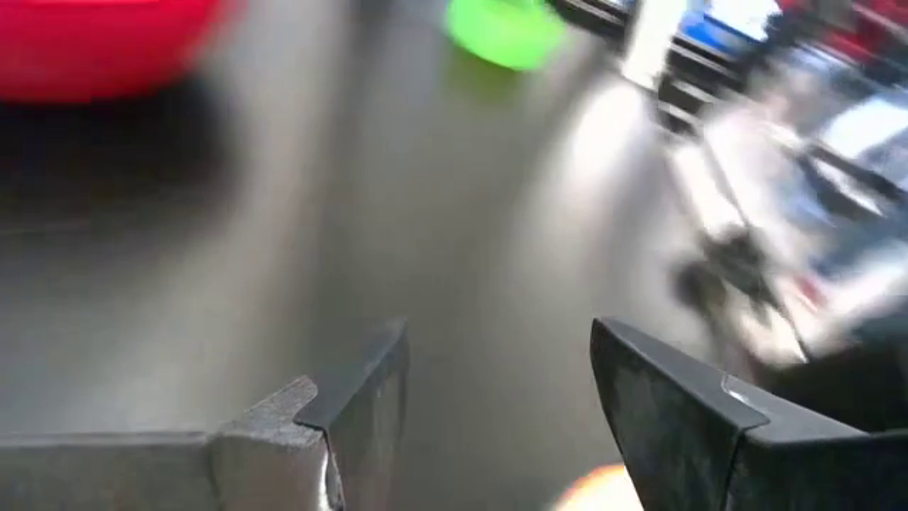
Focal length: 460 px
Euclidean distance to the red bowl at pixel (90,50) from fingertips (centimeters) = 25.2
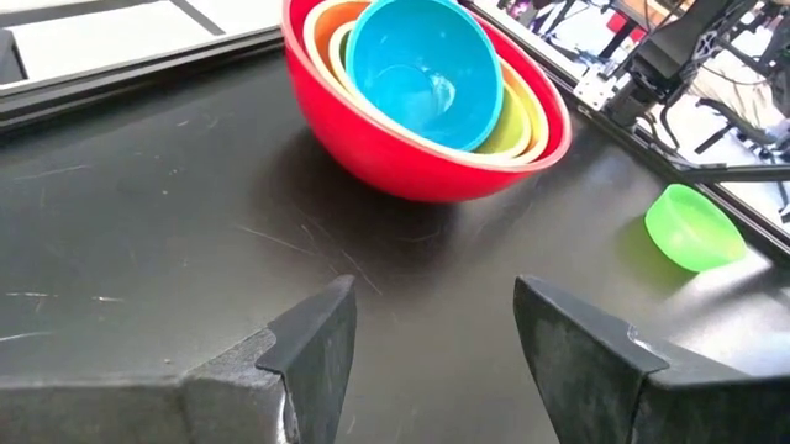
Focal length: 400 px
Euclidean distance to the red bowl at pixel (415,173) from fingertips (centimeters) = 18.6
